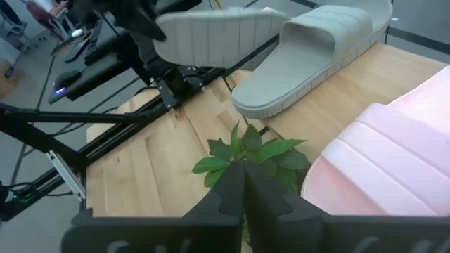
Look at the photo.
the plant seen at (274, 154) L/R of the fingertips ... right
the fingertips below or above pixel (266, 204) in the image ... above
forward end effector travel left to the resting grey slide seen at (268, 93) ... 0.205 meters
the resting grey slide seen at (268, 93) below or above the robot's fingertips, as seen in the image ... above
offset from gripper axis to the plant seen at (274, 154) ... right by 0.043 meters; down by 0.053 meters
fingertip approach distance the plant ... 0.116 meters
